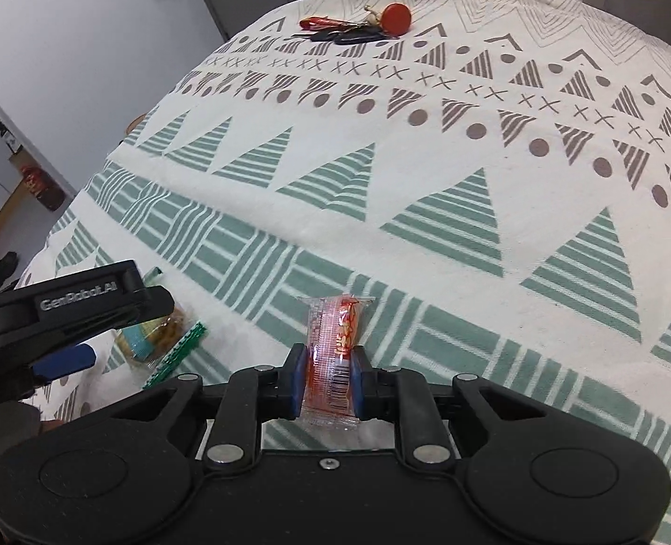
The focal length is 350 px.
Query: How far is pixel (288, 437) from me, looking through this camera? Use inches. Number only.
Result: 6.3
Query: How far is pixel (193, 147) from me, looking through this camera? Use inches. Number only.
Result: 12.5
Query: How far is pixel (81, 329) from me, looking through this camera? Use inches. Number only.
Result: 4.3
